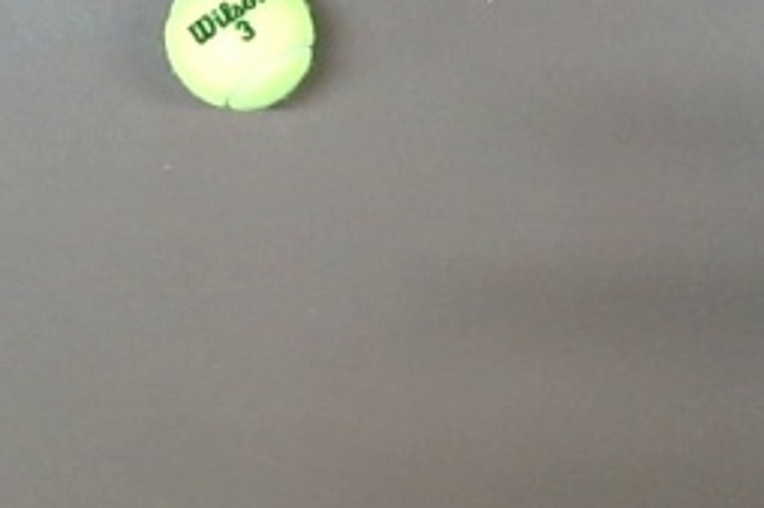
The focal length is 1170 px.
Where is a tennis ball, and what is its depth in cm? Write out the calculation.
Pixel: (242, 22)
Endpoints: (166, 37), (314, 37)
Size in the image = 314 − 166 = 148 px
Physical size ≈ 6.7 cm
Depth = focal length × physical size / size in the image = 1170 × 6.7 / 148 = 53.0 cm
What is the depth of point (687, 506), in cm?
63.0
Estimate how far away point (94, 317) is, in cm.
60.4
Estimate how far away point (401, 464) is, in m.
0.622
